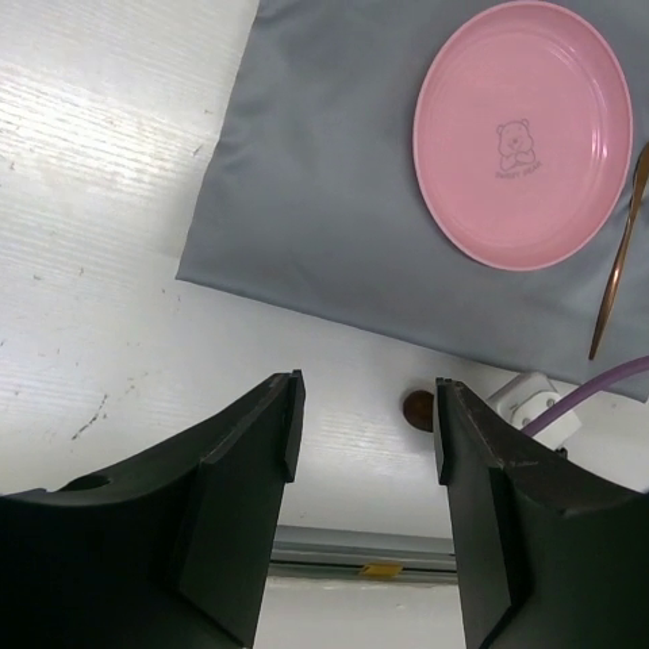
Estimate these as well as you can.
How far is the cloth @ (313, 223) from the end effector fingertips? Reply in plain English. Answer: I'd put it at 25.6 cm.
Which way should the end effector shift to line up with the copper utensil @ (646, 158), left or right? Reply in plain English. Answer: Right for the copper utensil @ (646, 158).
How far in front of the end effector tip, along its axis, is the copper utensil @ (646, 158)? Reply in plain English. Answer: About 34.1 cm.
